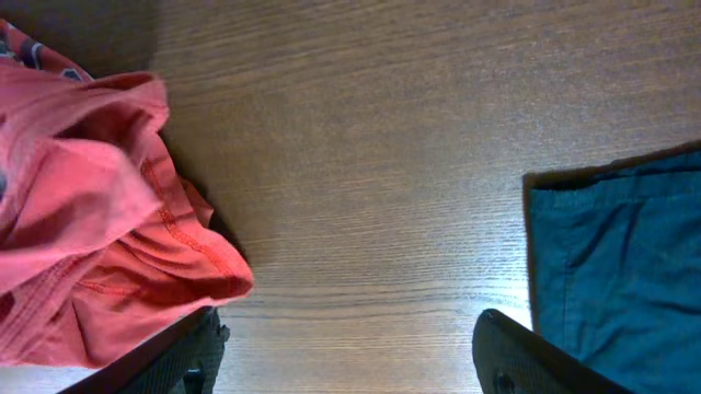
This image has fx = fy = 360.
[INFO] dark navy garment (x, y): (624, 273)
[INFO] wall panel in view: no
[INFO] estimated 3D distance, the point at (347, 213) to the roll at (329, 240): no roll visible
